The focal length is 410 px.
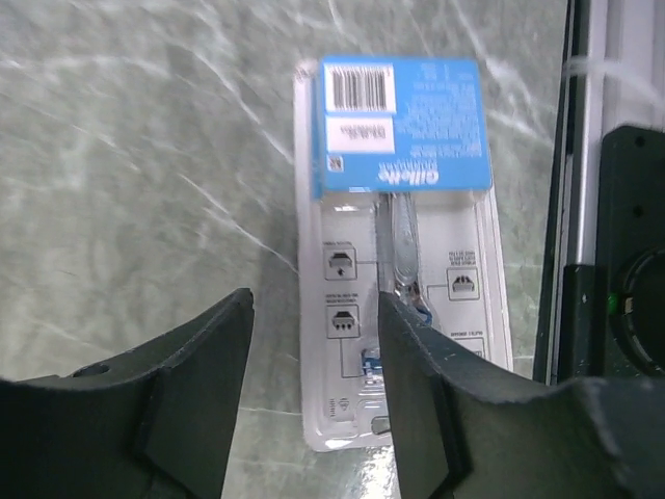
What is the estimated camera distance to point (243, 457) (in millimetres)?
185

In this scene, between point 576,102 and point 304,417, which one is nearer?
point 304,417

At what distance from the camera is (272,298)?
0.649 feet

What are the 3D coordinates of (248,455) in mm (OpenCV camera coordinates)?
(-38, 93, 185)

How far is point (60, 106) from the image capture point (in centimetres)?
20.5

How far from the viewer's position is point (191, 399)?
0.086 meters

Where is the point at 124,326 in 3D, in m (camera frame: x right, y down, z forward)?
(-0.097, 0.035, 0.190)

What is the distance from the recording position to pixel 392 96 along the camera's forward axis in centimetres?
19.8

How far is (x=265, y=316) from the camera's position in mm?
196

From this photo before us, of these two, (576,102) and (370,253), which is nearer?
(370,253)

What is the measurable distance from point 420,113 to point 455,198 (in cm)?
4.6

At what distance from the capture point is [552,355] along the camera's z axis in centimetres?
20.8

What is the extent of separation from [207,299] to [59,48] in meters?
0.154

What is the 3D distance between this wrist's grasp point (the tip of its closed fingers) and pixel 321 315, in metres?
0.051

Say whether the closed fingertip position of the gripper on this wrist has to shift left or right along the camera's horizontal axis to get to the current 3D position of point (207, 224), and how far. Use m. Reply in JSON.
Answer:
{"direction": "left", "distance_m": 0.055}

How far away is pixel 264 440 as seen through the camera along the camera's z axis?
187mm

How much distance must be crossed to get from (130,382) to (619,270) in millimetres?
228

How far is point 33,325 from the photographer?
18.7cm

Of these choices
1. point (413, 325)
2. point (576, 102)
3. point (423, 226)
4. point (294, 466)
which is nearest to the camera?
point (413, 325)

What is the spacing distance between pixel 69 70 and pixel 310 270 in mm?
163

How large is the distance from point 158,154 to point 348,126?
0.319ft

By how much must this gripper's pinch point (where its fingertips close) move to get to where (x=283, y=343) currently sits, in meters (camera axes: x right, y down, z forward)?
(-0.017, 0.026, 0.046)

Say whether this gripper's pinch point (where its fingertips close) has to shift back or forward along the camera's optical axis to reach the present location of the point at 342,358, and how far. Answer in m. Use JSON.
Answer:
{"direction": "forward", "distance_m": 0.047}

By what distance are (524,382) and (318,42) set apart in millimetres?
211

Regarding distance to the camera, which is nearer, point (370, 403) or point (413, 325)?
point (413, 325)

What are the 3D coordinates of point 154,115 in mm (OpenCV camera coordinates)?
(-91, -70, 208)

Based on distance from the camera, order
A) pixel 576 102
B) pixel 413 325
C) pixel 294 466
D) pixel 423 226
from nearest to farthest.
pixel 413 325 < pixel 294 466 < pixel 423 226 < pixel 576 102
